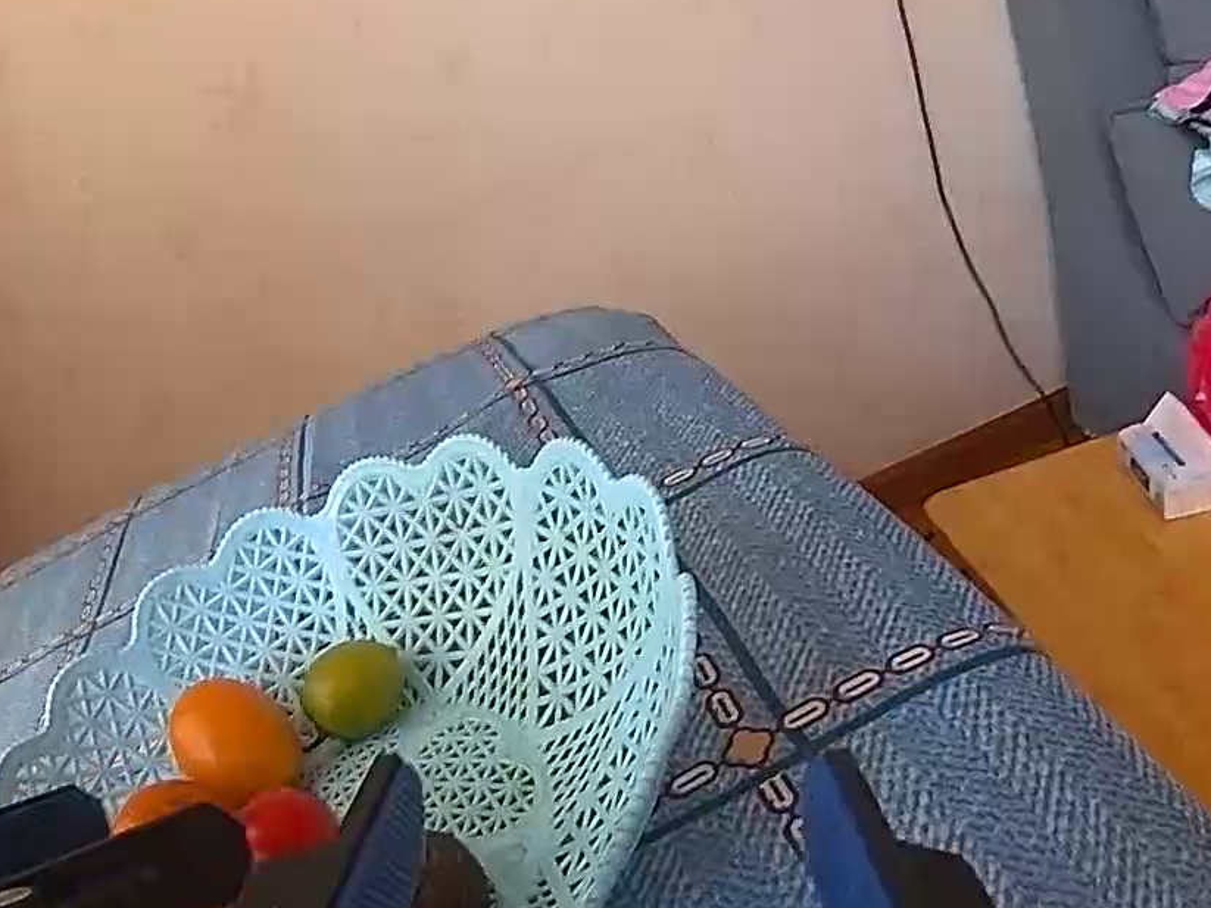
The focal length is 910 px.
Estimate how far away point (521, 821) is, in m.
0.217
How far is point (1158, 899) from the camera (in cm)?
14.7
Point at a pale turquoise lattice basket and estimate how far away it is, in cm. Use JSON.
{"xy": [536, 607], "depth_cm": 25.5}
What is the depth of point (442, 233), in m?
1.099
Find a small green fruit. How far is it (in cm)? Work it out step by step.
Position in the image: (356, 680)
Endpoints: (351, 642), (351, 738)
Size in pixels = 738 - 642 = 96 px
Real size: about 2.8 cm
Distance = focal length * real size / size in pixels = 910 * 2.8 / 96 = 26.5 cm
